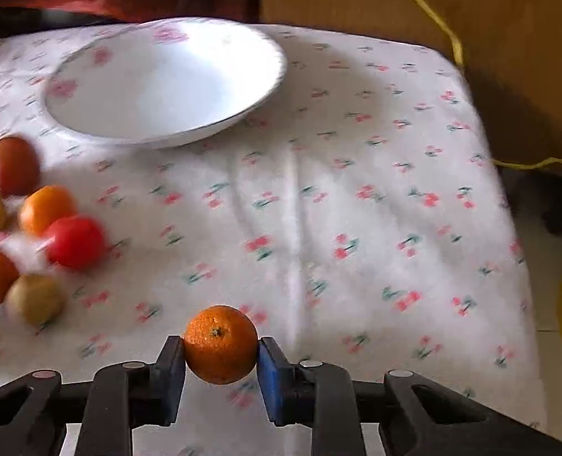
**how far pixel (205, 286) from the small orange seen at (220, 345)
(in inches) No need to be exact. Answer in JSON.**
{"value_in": 3}

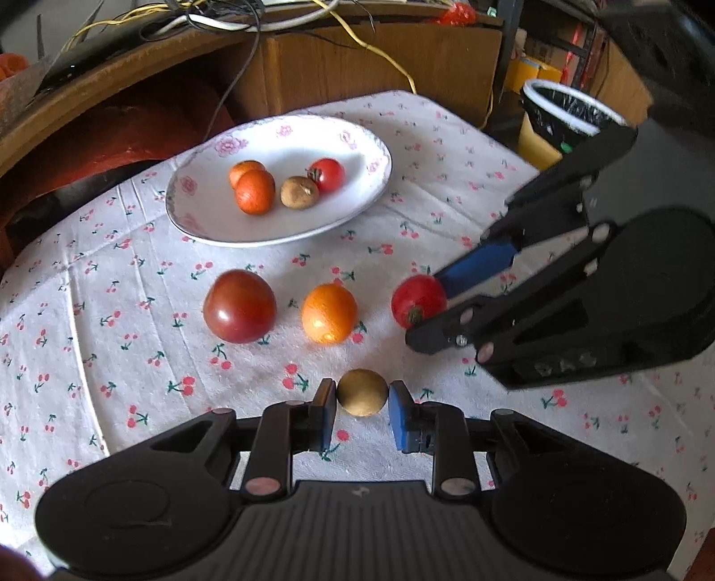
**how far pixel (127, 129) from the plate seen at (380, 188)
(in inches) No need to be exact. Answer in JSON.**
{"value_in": 12}

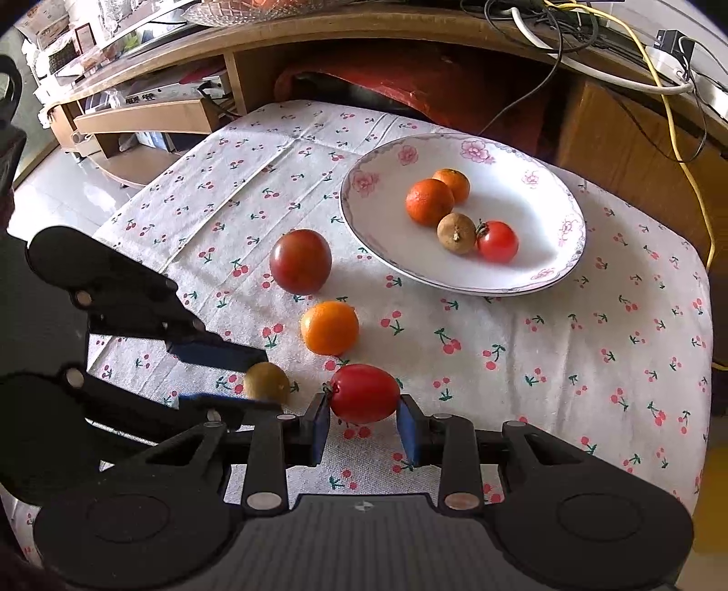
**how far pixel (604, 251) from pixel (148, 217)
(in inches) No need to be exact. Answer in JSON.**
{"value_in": 17}

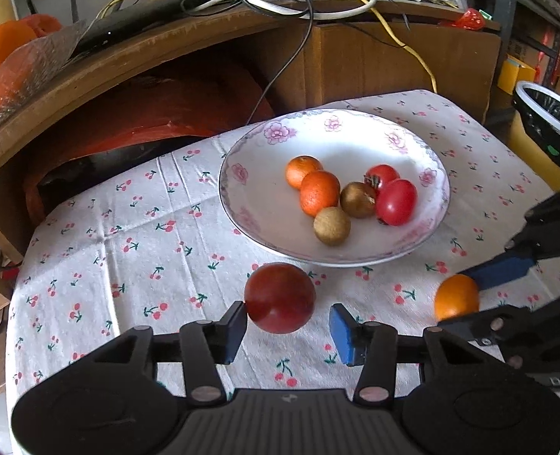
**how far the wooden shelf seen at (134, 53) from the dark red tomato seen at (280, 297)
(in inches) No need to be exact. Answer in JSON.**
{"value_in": 8}

